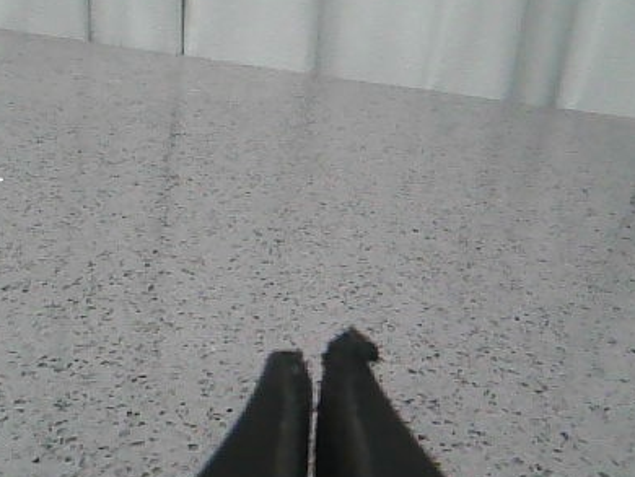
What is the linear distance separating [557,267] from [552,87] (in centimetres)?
29.8

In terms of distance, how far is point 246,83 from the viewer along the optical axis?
22.53 inches

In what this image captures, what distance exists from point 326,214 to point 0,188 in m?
0.154

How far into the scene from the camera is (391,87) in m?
0.621

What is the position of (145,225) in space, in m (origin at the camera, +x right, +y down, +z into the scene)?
(-0.077, -0.006, 0.360)

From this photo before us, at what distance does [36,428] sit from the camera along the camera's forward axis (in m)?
0.238

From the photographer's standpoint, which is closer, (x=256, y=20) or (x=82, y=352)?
(x=82, y=352)

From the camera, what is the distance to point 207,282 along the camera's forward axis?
32.3 centimetres

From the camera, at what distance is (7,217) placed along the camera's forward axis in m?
0.349

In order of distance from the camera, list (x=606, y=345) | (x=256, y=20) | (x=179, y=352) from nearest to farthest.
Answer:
(x=179, y=352) → (x=606, y=345) → (x=256, y=20)

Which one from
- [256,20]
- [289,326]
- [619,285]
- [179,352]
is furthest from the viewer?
[256,20]

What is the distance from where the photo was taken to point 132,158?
425 mm

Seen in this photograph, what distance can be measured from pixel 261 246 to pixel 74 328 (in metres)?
0.099

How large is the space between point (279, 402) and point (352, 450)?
0.042ft

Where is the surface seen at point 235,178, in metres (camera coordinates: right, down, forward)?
(-0.043, -0.032, 0.422)

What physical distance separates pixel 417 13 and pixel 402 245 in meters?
0.281

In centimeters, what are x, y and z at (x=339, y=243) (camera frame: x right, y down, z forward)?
(1.0, 0.2, 37.0)

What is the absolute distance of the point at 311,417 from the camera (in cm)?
10.0

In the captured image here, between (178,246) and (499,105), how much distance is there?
35.6cm

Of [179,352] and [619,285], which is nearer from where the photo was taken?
[179,352]

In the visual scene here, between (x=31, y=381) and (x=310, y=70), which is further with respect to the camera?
(x=310, y=70)

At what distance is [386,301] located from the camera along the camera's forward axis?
33.0 cm

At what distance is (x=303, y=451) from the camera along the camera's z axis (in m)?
0.088
